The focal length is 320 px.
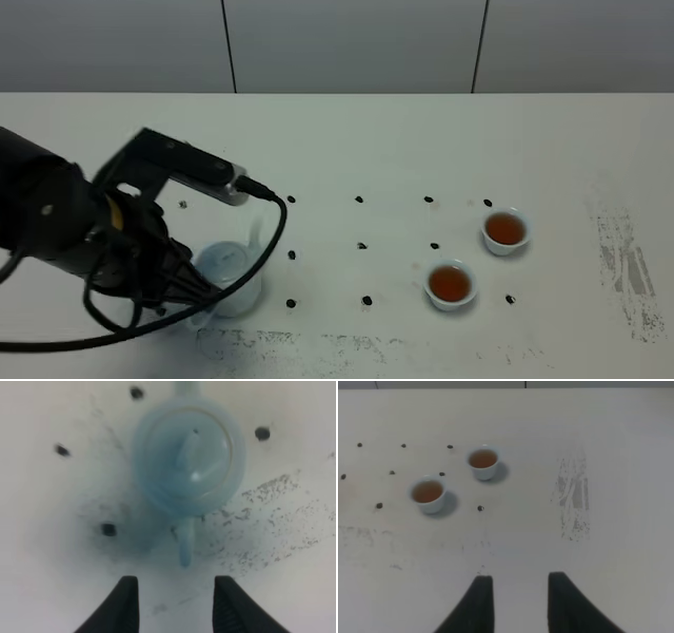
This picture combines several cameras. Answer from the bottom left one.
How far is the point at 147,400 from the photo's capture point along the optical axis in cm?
24.1

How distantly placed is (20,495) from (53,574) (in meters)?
0.07

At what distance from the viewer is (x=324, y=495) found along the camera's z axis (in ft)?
0.81

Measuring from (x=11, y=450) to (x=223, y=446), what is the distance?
16.4 centimetres

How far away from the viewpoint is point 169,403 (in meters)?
0.24

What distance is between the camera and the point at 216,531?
9.87 inches

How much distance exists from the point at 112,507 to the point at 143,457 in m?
0.05

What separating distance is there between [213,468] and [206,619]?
11.9cm

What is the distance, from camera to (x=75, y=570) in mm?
255

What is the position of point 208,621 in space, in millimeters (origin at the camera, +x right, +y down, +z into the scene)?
(32, 92, 254)

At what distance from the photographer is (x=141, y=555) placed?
0.25 metres

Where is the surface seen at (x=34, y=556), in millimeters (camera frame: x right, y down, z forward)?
(-105, 40, 255)

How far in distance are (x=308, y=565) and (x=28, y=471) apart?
0.751ft

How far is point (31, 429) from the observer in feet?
0.81

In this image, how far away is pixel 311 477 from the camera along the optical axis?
24.5cm

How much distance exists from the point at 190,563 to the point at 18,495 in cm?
14.6

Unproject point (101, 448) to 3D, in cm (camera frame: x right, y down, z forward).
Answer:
(-5.1, -4.4, 24.7)

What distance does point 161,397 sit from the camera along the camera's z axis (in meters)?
0.24
